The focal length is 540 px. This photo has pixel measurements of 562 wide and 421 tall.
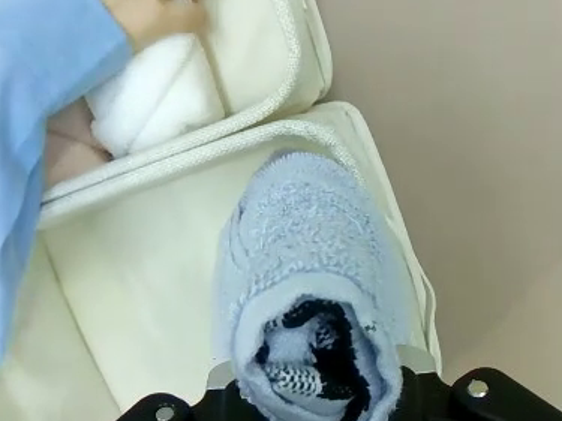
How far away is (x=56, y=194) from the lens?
255 millimetres

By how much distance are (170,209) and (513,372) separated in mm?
285

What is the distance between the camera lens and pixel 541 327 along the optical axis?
362mm

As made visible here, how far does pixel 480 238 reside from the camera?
35.7cm

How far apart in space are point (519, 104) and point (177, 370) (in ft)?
1.067

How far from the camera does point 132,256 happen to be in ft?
1.331

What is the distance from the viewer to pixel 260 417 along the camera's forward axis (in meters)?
0.099

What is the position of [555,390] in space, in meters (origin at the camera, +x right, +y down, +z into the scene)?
(0.213, 0.142, 0.370)

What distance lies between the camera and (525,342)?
367 mm

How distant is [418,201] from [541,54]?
131mm

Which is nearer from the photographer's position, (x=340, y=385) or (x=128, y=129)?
(x=340, y=385)

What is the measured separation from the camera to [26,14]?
22.9 centimetres

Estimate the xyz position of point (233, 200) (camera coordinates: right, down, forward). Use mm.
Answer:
(-34, -7, 379)

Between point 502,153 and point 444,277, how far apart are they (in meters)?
0.095

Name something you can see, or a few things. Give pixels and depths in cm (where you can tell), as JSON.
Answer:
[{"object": "white towel", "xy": [159, 90], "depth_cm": 29.4}, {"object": "light blue towel", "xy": [303, 238]}]

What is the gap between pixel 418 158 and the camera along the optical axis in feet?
1.161

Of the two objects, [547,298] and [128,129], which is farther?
[547,298]

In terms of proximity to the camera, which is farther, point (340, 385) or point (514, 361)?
point (514, 361)
